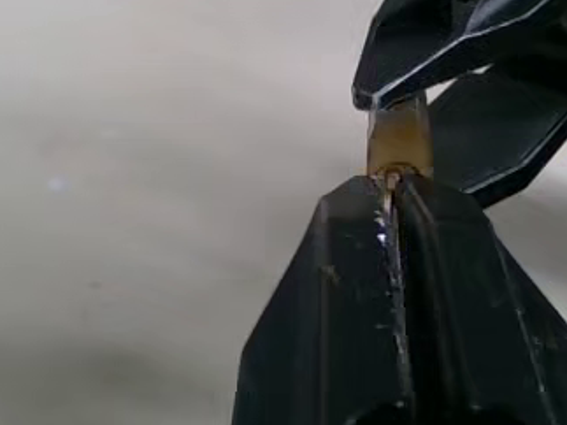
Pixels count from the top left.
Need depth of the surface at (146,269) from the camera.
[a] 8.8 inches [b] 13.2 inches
a
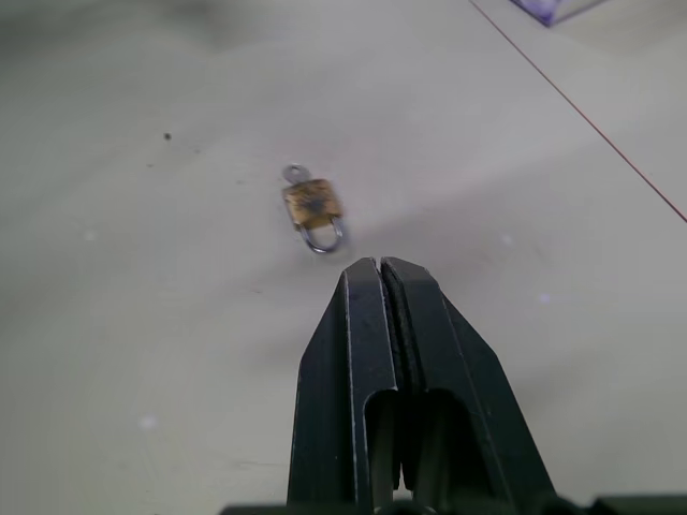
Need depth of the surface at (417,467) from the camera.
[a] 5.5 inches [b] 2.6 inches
b
